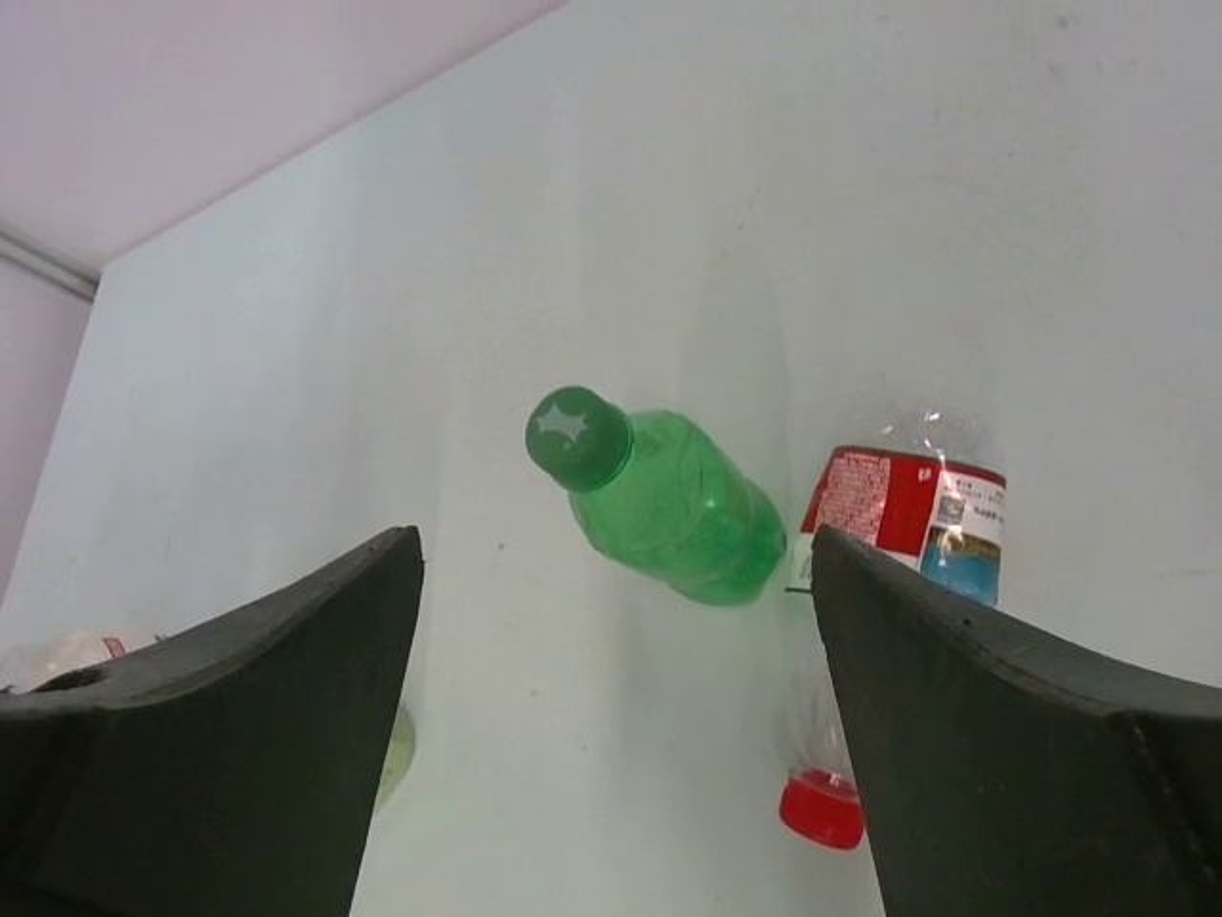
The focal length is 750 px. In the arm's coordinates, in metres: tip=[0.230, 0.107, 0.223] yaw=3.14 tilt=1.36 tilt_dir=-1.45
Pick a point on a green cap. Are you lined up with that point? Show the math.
Green cap: at (577, 432)
Spot straight below the gripper: (867, 687)
Gap right in the image ~ -0.042 m
Gap up in the image ~ 0.059 m
Image right, in the arm's axes = (cos(yaw), sin(yaw)) = (cos(3.14), sin(3.14)) = (-1.000, 0.002)
Image up, in the arm's axes = (-sin(yaw), cos(yaw)) = (-0.002, -1.000)
Move = gap right * image right + gap up * image up = -0.042 * (-1.000, 0.002) + 0.059 * (-0.002, -1.000) = (0.042, -0.059) m
Goal = tip + move = (0.230, 0.107) + (0.042, -0.059) = (0.272, 0.048) m
Distance to move = sqrt(0.042**2 + (-0.059)**2) = 0.072 m
Lined up (within 0.02 m)? 0.072 >= 0.02, so no
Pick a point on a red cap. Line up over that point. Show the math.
Red cap: at (821, 809)
Spot straight below the gripper: (867, 687)
Gap right in the image ~ -0.016 m
Gap up in the image ~ -0.047 m
Image right, in the arm's axes = (cos(yaw), sin(yaw)) = (cos(3.14), sin(3.14)) = (-1.000, 0.002)
Image up, in the arm's axes = (-sin(yaw), cos(yaw)) = (-0.002, -1.000)
Move = gap right * image right + gap up * image up = -0.016 * (-1.000, 0.002) + (-0.047) * (-0.002, -1.000) = (0.016, 0.047) m
Goal = tip + move = (0.230, 0.107) + (0.016, 0.047) = (0.246, 0.154) m
Distance to move = sqrt(0.016**2 + 0.047**2) = 0.050 m
Lined up before the move (within 0.02 m)? 0.050 >= 0.02, so no
